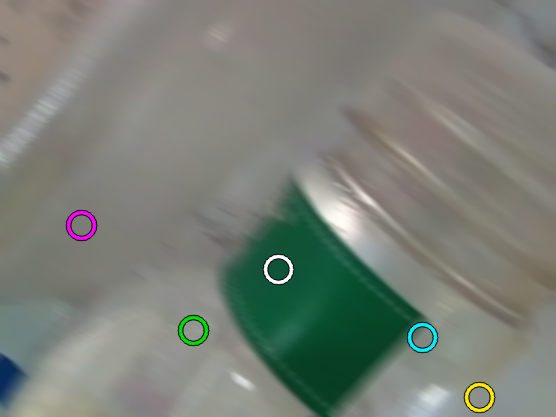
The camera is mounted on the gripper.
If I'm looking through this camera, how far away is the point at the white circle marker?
8.1 cm
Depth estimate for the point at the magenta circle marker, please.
10.2 cm
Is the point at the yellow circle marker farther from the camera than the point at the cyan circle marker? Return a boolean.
True
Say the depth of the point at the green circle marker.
8.6 cm
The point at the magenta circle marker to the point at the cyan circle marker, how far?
5.7 cm
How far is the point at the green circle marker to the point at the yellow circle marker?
5.9 cm
